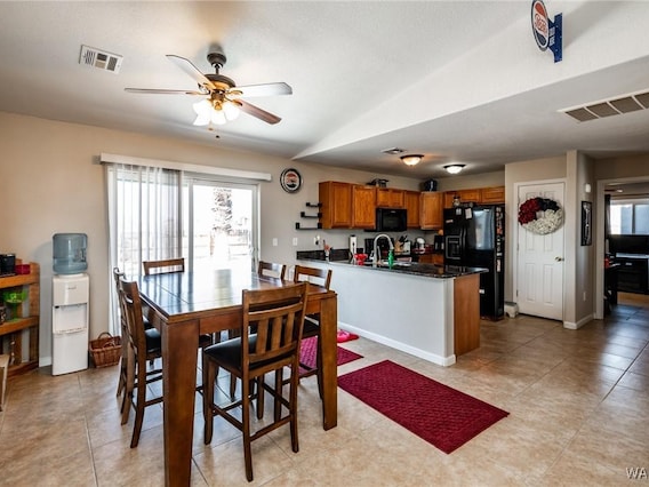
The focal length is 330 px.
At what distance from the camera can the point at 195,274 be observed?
122 inches

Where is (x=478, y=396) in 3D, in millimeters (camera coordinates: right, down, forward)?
(1227, 1217, 2637)

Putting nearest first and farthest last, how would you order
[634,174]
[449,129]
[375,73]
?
[375,73] < [449,129] < [634,174]

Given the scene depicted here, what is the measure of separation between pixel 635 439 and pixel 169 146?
490cm

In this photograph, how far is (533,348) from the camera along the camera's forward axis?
371cm

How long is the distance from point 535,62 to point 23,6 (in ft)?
10.5

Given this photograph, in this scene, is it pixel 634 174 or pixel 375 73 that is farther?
pixel 634 174

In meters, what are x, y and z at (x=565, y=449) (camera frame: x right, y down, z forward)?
(1.45, 1.24, 1.99)

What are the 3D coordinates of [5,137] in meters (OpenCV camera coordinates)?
(-2.97, -0.98, 3.07)

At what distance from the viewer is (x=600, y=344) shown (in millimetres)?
3816

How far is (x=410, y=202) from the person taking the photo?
625 centimetres

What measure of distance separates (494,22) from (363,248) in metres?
4.12

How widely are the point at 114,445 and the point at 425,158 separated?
4610 millimetres

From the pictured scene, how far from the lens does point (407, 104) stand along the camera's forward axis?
3.19 meters

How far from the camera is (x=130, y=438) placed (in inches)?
83.4

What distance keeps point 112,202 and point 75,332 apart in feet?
4.39

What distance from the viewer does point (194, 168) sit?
407 centimetres

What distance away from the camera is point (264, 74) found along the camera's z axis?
8.72 ft

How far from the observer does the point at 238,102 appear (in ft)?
7.32

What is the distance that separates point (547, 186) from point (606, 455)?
3937 millimetres

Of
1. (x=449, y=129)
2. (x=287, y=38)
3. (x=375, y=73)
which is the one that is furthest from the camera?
(x=449, y=129)

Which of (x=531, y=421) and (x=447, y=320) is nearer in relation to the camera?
(x=531, y=421)

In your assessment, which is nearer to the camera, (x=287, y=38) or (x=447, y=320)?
(x=287, y=38)
